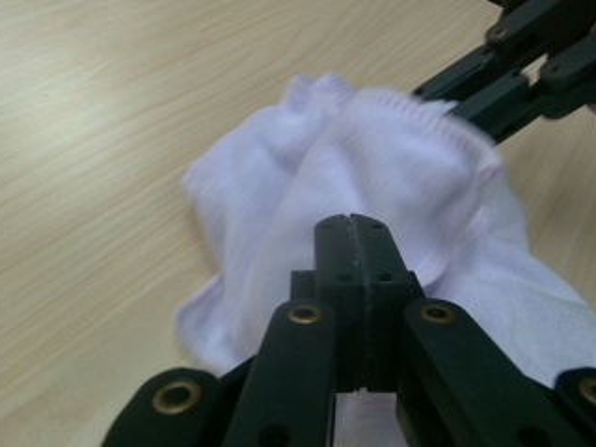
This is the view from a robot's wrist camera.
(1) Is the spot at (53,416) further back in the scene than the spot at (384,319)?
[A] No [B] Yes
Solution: B
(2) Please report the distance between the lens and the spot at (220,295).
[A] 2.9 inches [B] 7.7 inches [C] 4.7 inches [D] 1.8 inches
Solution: B
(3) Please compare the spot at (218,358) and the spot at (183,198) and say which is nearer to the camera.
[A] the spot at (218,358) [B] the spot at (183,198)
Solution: A
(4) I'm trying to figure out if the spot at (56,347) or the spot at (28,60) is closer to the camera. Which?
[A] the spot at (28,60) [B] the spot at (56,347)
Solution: B
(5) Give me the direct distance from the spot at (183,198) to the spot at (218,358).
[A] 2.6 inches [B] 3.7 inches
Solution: B
